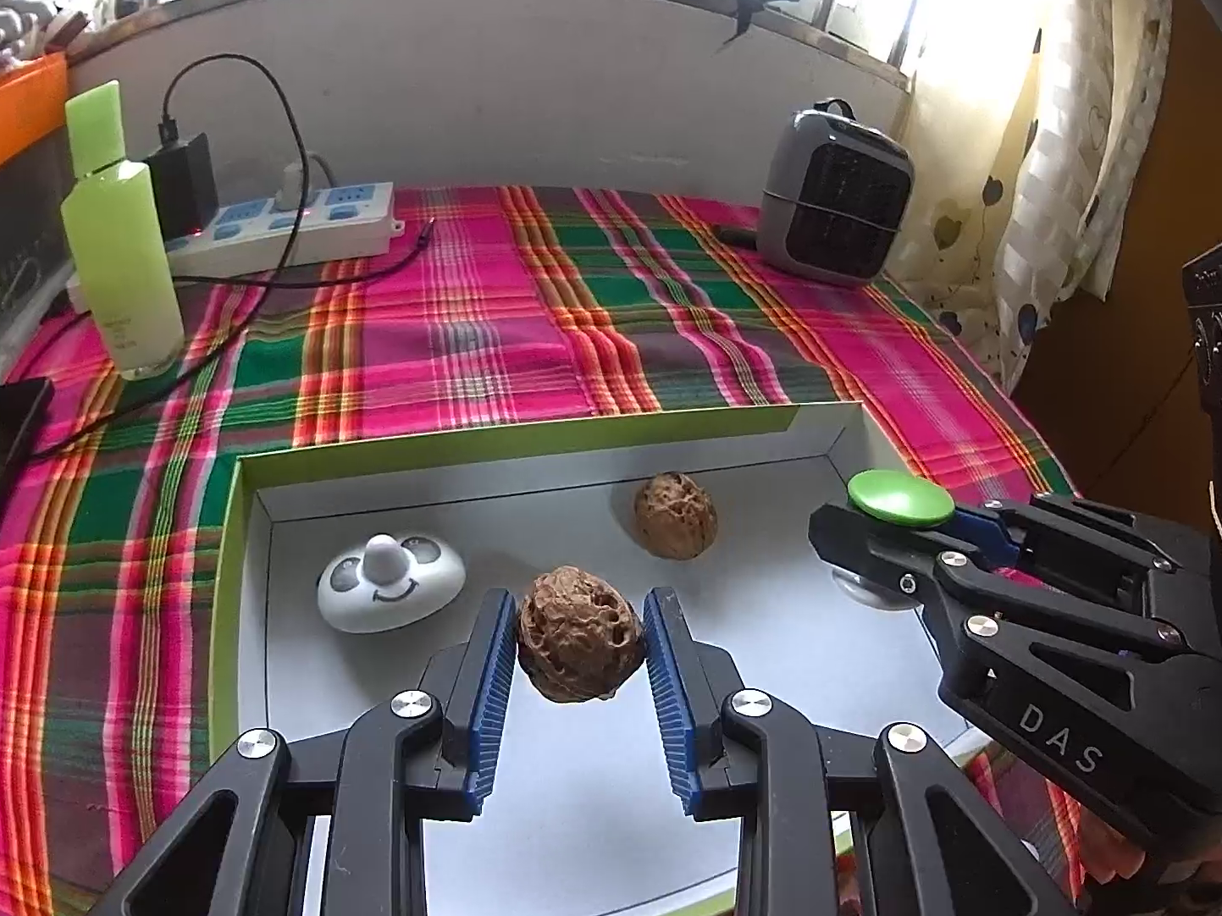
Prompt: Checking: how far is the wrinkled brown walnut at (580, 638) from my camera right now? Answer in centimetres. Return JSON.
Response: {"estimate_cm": 10.3}

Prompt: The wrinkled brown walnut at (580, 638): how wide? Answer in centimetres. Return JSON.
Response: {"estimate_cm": 2.8}

